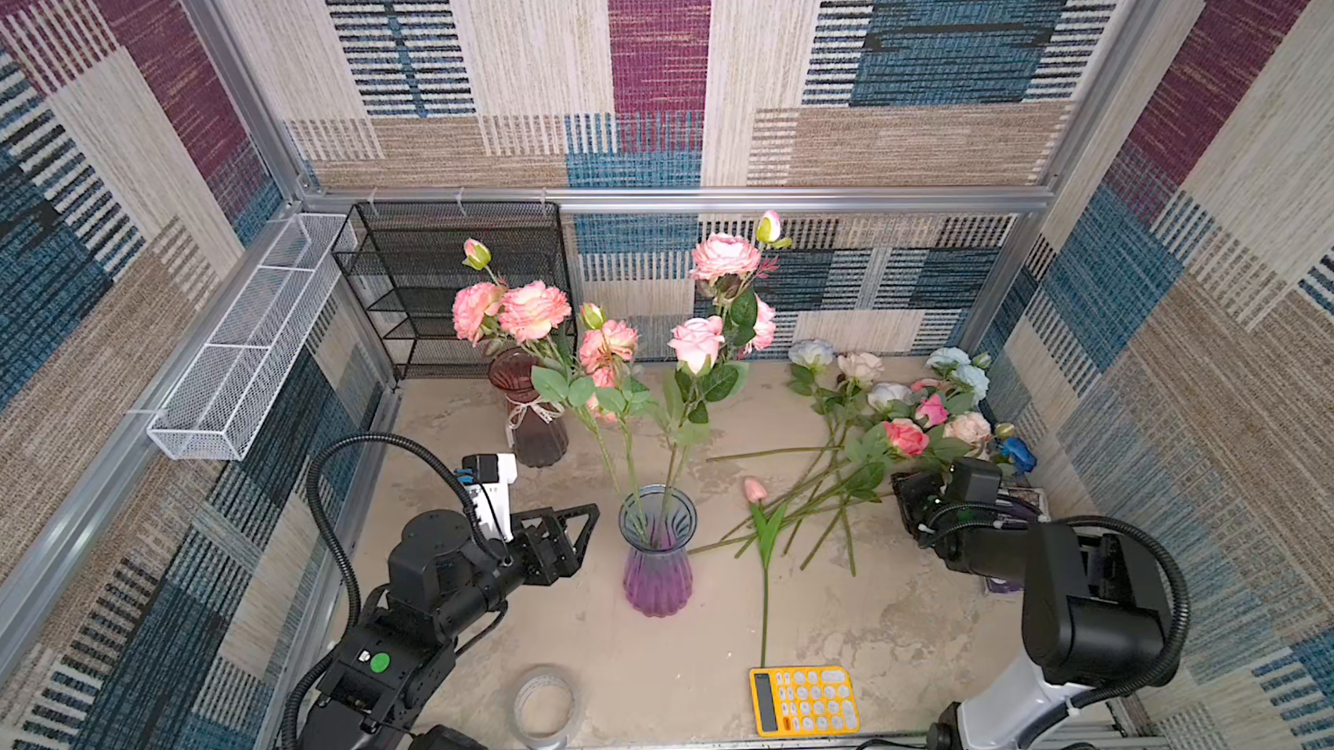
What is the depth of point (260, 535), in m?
0.849
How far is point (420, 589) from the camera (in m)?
0.482
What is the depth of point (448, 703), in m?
0.820
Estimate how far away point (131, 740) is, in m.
0.635
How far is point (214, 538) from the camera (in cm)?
76.4
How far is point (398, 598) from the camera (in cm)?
50.3
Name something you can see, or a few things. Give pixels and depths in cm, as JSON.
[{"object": "purple blue glass vase", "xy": [661, 520], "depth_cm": 80.1}, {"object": "clear tape roll", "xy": [546, 702], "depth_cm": 81.7}]
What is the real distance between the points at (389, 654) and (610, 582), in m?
0.466
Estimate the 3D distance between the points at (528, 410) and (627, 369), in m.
0.297
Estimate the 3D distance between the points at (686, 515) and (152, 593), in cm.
62.0
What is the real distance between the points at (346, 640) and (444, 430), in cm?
68.6
